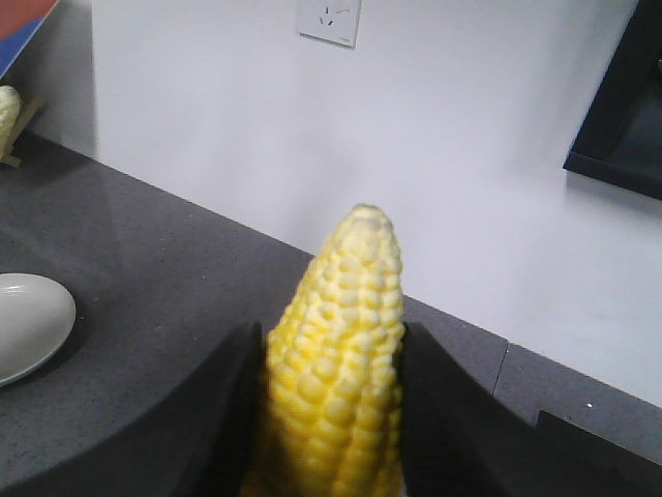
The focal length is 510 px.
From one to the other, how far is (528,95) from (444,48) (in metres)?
0.12

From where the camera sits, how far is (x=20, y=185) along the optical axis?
3.128 feet

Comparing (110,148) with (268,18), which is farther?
(110,148)

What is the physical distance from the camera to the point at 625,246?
639 millimetres

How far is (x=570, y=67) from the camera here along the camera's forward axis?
0.58 meters

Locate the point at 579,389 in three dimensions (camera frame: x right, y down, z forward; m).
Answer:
(0.341, 0.210, 0.700)

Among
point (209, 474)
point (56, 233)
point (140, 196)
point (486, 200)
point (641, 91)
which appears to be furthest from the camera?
point (140, 196)

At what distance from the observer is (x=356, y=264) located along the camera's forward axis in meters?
0.11

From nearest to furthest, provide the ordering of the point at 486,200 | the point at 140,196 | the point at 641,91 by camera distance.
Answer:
the point at 641,91 → the point at 486,200 → the point at 140,196

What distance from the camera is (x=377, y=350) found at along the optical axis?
0.10m

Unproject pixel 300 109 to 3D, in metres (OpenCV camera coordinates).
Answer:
(-0.043, -0.191, 0.773)

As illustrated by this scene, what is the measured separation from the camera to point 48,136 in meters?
1.09

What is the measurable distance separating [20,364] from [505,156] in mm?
653

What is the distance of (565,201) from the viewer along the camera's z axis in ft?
2.14

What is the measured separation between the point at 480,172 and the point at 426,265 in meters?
0.18

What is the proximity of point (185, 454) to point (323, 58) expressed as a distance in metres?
0.71

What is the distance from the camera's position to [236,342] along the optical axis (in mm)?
104

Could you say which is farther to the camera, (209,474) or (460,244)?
(460,244)

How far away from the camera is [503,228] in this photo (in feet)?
2.32

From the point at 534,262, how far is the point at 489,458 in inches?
27.21

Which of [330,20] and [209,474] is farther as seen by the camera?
[330,20]

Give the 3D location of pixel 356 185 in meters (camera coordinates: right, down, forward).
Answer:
(0.043, -0.076, 0.791)

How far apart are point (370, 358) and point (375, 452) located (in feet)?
0.06
